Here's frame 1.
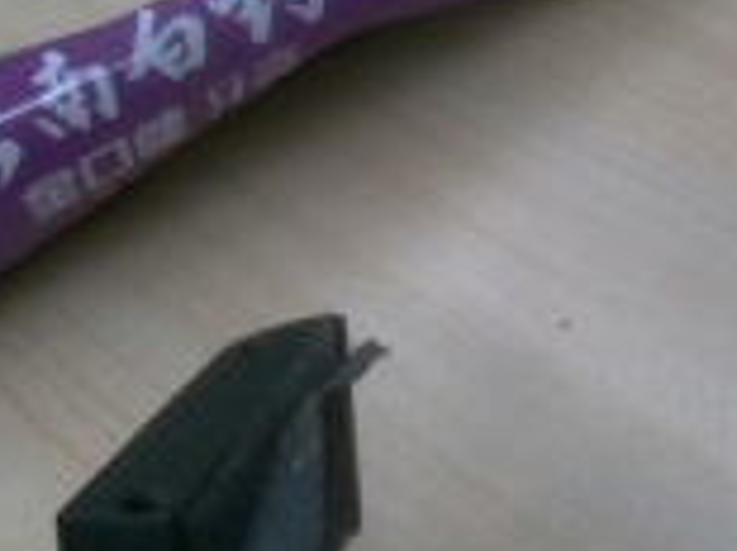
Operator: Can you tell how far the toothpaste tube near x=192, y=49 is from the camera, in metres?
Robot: 0.128
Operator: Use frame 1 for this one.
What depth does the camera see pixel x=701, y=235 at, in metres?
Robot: 0.130
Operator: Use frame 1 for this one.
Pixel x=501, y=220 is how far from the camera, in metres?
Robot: 0.140
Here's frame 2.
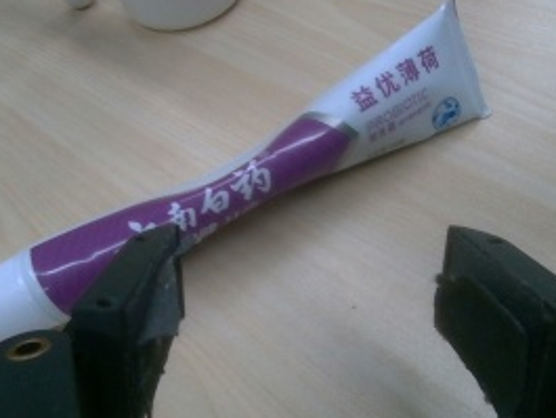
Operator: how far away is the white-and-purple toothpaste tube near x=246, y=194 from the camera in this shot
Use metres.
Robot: 0.146
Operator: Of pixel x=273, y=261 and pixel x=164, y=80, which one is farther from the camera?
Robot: pixel x=164, y=80
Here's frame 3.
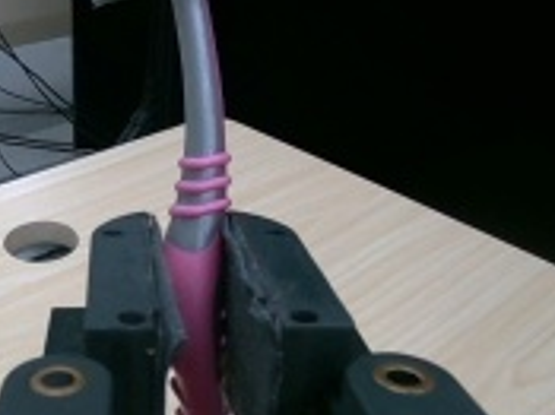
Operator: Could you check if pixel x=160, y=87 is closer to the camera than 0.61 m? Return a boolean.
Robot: false
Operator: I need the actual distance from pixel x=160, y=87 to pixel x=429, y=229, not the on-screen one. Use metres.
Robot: 1.088
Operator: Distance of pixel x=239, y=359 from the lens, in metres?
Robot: 0.093
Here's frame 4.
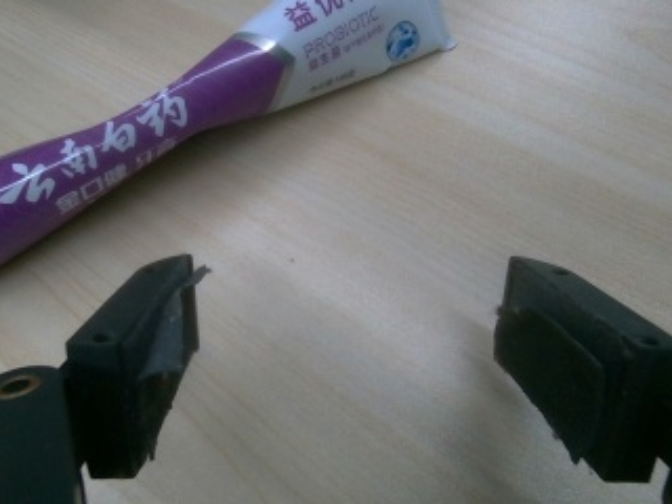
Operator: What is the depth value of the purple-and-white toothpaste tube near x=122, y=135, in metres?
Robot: 0.116
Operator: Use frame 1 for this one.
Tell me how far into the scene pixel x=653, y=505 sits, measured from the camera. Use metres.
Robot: 0.116
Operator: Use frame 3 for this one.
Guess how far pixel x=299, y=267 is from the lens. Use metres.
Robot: 0.092
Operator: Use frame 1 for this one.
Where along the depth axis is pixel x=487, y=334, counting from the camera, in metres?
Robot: 0.133
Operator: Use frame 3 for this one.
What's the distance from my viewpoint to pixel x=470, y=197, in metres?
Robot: 0.973
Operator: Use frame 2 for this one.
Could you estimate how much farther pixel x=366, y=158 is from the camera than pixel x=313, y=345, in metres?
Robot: 0.024
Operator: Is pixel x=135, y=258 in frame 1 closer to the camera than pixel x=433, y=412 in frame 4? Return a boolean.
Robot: false
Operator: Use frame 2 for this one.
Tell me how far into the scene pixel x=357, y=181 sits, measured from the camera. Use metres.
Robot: 0.178
